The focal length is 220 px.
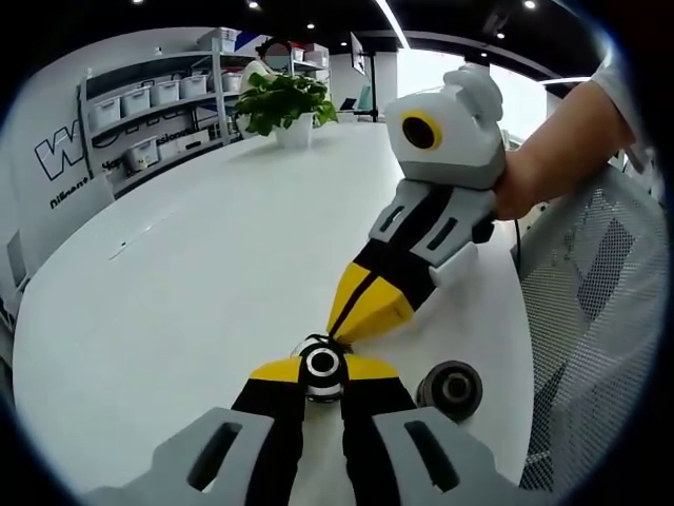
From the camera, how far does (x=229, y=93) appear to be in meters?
1.78

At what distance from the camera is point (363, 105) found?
1679 millimetres

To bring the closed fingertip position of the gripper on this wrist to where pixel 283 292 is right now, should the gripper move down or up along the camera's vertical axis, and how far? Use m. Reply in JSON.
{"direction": "up", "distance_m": 0.027}

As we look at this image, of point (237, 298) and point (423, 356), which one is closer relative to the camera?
point (423, 356)

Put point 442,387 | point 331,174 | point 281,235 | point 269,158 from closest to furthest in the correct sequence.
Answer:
1. point 442,387
2. point 281,235
3. point 331,174
4. point 269,158

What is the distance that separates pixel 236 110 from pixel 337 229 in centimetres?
65.7

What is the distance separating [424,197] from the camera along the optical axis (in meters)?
0.14

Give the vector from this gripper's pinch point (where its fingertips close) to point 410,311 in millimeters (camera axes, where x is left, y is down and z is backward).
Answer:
(-42, -27, -8)

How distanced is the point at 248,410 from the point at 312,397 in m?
0.07

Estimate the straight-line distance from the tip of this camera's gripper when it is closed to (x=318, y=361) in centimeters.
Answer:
1.5

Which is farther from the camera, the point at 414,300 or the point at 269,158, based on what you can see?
the point at 269,158

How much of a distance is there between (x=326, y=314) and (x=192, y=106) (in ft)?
9.49

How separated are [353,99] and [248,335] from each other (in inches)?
86.83

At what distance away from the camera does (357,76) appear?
12.707 ft

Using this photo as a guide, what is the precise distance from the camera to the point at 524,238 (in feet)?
0.71

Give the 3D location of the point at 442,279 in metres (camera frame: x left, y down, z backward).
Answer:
(-0.060, 0.012, -0.111)

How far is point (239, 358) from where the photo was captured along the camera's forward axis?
5.58 inches

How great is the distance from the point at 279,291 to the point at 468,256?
6.05 inches

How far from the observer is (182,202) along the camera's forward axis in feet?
1.32

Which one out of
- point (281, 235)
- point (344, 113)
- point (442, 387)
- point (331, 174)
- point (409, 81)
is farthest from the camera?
point (409, 81)

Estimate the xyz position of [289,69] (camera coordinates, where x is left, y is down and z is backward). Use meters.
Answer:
(0.662, -2.837, -2.430)

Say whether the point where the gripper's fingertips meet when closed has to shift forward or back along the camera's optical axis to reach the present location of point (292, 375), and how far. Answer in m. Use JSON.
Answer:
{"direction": "back", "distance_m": 0.028}

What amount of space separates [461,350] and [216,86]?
8.668 ft

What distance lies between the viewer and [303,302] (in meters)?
0.18

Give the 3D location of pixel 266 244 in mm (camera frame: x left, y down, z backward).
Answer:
(77, -16, -254)

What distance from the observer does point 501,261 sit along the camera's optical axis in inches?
8.38

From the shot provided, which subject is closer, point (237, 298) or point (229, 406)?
point (229, 406)
